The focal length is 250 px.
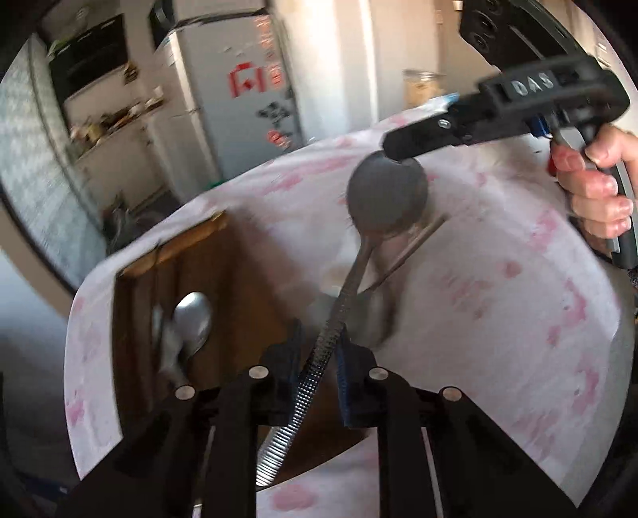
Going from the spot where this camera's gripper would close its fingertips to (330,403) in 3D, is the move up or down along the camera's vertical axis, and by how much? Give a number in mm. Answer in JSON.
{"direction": "down", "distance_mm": 57}

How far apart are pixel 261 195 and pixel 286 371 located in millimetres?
303

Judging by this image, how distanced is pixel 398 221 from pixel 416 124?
0.191ft

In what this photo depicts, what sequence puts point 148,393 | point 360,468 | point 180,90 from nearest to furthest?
1. point 360,468
2. point 148,393
3. point 180,90

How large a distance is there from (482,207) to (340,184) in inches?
8.01

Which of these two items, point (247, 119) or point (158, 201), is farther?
point (158, 201)

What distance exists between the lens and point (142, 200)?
161.3cm

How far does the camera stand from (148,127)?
3.162ft

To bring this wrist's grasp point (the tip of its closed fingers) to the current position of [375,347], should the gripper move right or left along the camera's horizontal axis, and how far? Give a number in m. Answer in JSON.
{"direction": "right", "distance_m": 0.045}

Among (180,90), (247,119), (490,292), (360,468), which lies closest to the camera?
(360,468)

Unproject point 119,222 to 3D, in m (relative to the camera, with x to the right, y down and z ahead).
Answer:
(-1.285, -0.268, 1.202)

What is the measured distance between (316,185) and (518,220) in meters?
0.295

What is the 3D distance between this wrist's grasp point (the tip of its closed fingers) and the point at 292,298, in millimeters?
89

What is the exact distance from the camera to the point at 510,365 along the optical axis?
0.140 m

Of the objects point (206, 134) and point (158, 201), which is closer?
point (206, 134)

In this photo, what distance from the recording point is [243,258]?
0.248 metres

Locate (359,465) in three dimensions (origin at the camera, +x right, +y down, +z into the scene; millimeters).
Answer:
(28, 133, 119)

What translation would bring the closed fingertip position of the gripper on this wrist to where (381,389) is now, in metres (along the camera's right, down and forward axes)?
(0.022, 0.009, -0.056)

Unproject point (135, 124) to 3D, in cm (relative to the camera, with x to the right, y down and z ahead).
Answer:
(-137.9, -106.4, 124.6)

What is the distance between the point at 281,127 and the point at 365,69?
40.5 cm

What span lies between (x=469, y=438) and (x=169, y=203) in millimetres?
1998

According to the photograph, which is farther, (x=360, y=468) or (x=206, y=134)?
(x=206, y=134)

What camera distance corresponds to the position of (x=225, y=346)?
184 mm

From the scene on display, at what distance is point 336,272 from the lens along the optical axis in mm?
229

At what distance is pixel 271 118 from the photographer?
2.640ft

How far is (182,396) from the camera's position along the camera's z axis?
0.065 metres

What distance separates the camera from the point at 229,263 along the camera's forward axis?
0.246 metres
